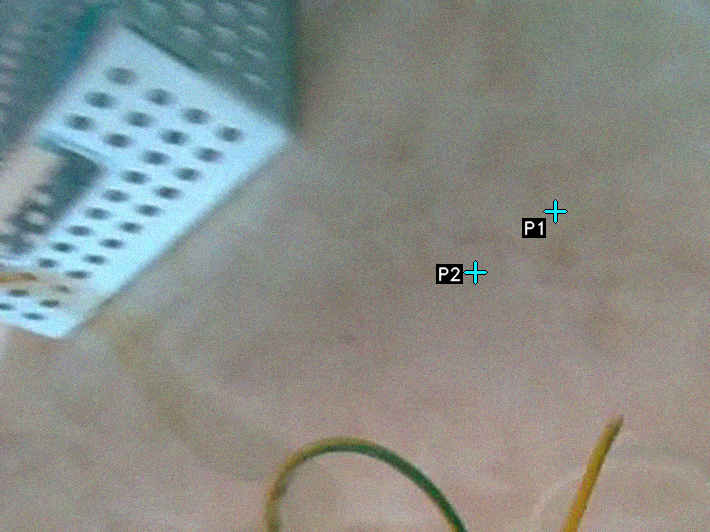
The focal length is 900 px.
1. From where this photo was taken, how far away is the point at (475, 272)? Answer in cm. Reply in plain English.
Looks like 26.7 cm.
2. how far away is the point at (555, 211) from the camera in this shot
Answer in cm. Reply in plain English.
Around 25.1 cm.
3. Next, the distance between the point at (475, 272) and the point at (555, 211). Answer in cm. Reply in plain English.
The distance is about 3.1 cm.
